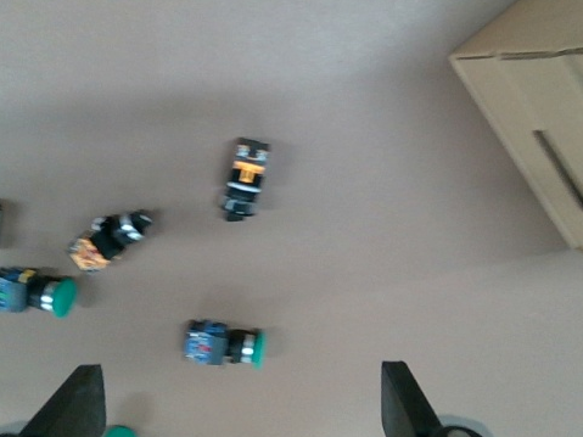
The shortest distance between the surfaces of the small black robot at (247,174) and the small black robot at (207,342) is 4.5 inches.
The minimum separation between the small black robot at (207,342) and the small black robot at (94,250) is 3.9 inches.
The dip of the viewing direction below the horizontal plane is 72 deg.
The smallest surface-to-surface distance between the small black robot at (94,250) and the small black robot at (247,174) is 2.8 inches.
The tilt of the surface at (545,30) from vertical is 0 deg.
